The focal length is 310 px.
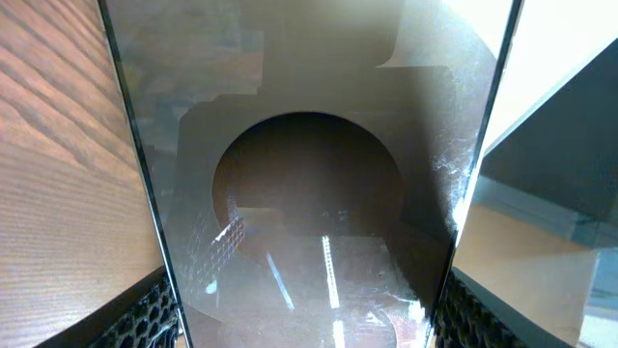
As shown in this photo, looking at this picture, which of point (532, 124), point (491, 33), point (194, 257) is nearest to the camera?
point (491, 33)

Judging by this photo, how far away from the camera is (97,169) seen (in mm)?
261

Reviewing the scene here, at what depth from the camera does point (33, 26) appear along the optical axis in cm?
18.1

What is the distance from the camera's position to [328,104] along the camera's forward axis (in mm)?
69

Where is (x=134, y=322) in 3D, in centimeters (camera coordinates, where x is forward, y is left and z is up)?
(7.2, 4.1, -3.4)

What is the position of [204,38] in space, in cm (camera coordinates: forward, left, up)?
(6.3, 2.2, 2.8)

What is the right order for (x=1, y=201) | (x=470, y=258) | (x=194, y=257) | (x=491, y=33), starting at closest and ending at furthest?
1. (x=491, y=33)
2. (x=194, y=257)
3. (x=1, y=201)
4. (x=470, y=258)

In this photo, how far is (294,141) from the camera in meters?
0.07

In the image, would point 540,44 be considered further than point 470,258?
No

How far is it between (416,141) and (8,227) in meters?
0.28

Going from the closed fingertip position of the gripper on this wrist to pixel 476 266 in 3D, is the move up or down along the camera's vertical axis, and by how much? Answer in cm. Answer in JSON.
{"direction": "down", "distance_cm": 21.0}

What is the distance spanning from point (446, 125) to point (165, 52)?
62mm

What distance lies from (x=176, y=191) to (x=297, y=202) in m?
0.03

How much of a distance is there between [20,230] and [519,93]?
1.914 feet

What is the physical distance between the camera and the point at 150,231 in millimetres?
360

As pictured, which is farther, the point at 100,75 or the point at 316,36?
the point at 100,75

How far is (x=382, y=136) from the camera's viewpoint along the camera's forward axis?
7.2 cm

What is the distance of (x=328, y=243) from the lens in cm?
8.3

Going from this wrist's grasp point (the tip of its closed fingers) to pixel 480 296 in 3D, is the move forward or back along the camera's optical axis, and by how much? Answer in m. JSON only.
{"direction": "back", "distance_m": 0.020}

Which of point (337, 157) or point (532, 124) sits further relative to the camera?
point (532, 124)

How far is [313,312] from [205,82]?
0.226 feet

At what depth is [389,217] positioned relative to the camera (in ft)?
0.26

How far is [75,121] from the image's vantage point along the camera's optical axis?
0.746ft

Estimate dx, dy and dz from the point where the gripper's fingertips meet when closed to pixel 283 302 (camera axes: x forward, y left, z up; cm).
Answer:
(-0.5, 0.7, -0.3)

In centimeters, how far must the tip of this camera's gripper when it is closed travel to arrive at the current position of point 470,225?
89.6

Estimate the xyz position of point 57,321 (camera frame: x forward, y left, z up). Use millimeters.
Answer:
(292, 238, -138)

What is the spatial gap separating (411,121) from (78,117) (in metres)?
0.25
